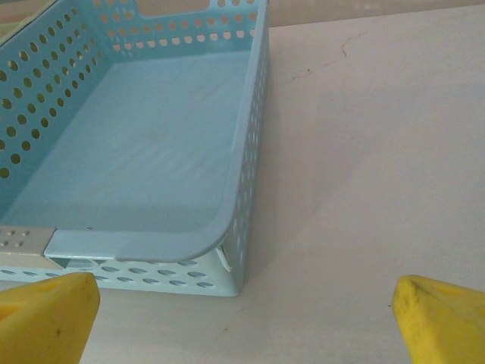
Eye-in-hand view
Q: Would you say the blue basket at 132,111 is left or right of the gripper?
A: Left.
Q: Checking: how far is the blue basket at 132,111 from my camera right now? No need to be exact.
A: 288 millimetres.
